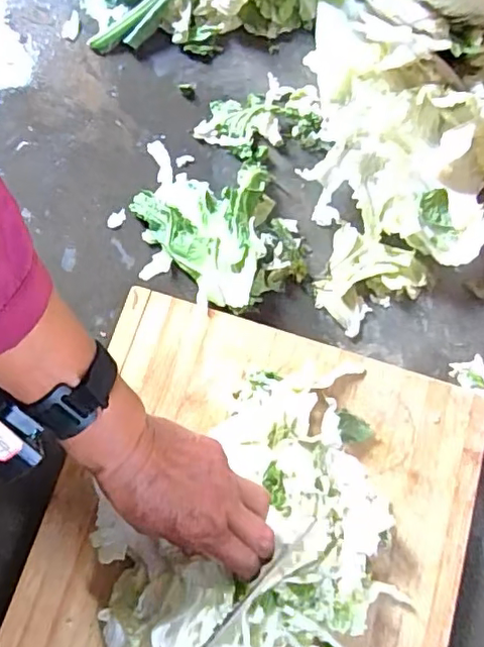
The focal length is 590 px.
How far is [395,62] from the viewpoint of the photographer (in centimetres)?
60.7

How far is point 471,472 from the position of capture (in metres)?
0.556

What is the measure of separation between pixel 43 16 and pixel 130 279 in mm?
355

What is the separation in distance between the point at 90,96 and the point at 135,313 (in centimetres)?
27.0

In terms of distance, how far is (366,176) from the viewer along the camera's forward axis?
0.620 metres

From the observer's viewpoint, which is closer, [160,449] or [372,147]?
[160,449]

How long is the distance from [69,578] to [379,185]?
1.593ft

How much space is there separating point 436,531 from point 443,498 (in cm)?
2.9

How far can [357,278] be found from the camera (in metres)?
0.600

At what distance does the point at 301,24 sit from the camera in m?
0.684

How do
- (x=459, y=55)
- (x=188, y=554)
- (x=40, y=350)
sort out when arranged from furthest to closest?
(x=459, y=55), (x=188, y=554), (x=40, y=350)

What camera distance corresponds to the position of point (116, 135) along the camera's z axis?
2.106 feet

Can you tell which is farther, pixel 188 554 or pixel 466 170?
pixel 466 170

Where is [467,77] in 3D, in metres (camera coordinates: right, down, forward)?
(0.242, -0.268, 0.631)

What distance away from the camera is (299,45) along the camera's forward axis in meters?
0.680

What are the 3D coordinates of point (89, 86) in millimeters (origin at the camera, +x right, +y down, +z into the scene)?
(-178, -276, 662)

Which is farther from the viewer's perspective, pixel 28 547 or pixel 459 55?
pixel 459 55

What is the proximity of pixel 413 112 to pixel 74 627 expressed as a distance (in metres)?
0.588

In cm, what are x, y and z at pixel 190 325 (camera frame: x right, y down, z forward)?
(-5.2, 0.0, 58.0)

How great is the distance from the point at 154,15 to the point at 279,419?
473mm

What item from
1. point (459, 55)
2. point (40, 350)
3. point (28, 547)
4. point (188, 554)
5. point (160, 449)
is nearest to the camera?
point (40, 350)

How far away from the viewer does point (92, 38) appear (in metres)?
0.662

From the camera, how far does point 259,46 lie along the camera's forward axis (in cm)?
68.0
